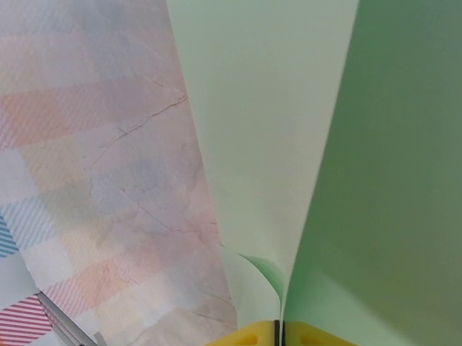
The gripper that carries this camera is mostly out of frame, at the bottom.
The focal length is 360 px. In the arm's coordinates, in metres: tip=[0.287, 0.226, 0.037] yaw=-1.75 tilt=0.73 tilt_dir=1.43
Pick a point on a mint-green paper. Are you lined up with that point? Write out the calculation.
Mint-green paper: at (377, 254)
Where the gripper would land if lowered straight down: (336, 290)
Gap right in the picture: about 0.012 m
Gap up in the picture: about 0.018 m
Picture right, in the arm's axes = (cos(yaw), sin(yaw)) = (cos(-1.75), sin(-1.75)) = (-0.178, -0.984)
Picture up, in the arm's axes = (-sin(yaw), cos(yaw)) = (0.984, -0.178)
Move = gap right * picture right + gap up * picture up = 0.012 * (-0.178, -0.984) + 0.018 * (0.984, -0.178) = (0.016, -0.015) m
Target = tip + move = (0.287, 0.226) + (0.016, -0.015) = (0.303, 0.211) m
Distance to move = sqrt(0.016^2 + (-0.015)^2) = 0.022 m
Lined up (within 0.02 m)? 0.022 >= 0.02, so no
